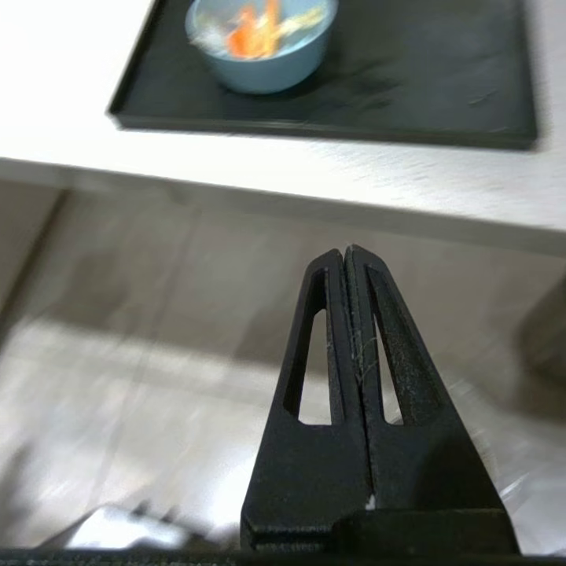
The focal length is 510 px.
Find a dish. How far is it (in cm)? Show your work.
Pixel: (271, 75)
Opposite edges: (194, 47), (326, 47)
Size in the image = 326 - 194 = 132 px
Physical size: about 11.2 cm
Distance = focal length * physical size / size in the image = 510 * 11.2 / 132 = 43.3 cm
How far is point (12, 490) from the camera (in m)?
1.135
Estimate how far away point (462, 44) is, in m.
0.458
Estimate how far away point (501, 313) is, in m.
1.249
